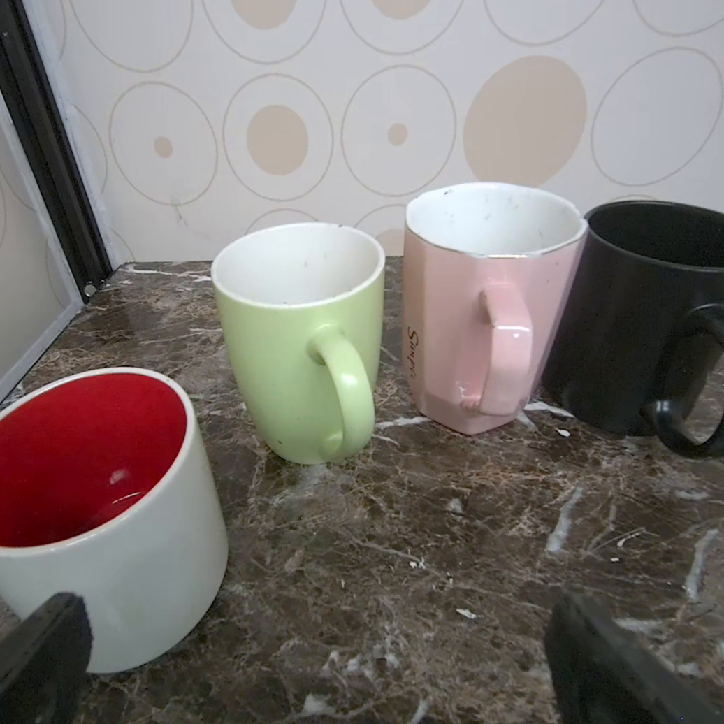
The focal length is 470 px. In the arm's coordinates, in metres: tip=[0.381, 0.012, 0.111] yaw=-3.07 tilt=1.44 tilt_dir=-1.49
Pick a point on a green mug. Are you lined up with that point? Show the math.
Green mug: pixel (298, 277)
Where the gripper would land, going straight down: below the image
Gap right in the image ≈ -0.011 m
Gap up in the image ≈ 0.188 m
Image right, in the arm's axes = (cos(yaw), sin(yaw)) = (cos(-3.07), sin(-3.07)) = (-0.997, -0.072)
Image up, in the arm's axes = (-sin(yaw), cos(yaw)) = (0.072, -0.997)
Move = gap right × image right + gap up × image up = -0.011 × (-0.997, -0.072) + 0.188 × (0.072, -0.997) = (0.025, -0.187) m
New position = tip + move = (0.381, 0.012) + (0.025, -0.187) = (0.406, -0.175) m
Distance to move = √(0.025² + (-0.187)²) = 0.189 m
Lined up (within 0.02 m)? 0.189 ≥ 0.02, so no
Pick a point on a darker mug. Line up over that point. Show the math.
Darker mug: pixel (671, 269)
Where the gripper would land, going straight down: below the image
Gap right in the image ≈ 0.160 m
Gap up in the image ≈ 0.142 m
Image right, in the arm's axes = (cos(yaw), sin(yaw)) = (cos(-3.07), sin(-3.07)) = (-0.997, -0.072)
Image up, in the arm's axes = (-sin(yaw), cos(yaw)) = (0.072, -0.997)
Move = gap right × image right + gap up × image up = 0.160 × (-0.997, -0.072) + 0.142 × (0.072, -0.997) = (-0.149, -0.153) m
New position = tip + move = (0.381, 0.012) + (-0.149, -0.153) = (0.232, -0.141) m
Distance to move = √((-0.149)² + (-0.153)²) = 0.214 m
Already lined up (within 0.02 m)? 0.214 ≥ 0.02, so no
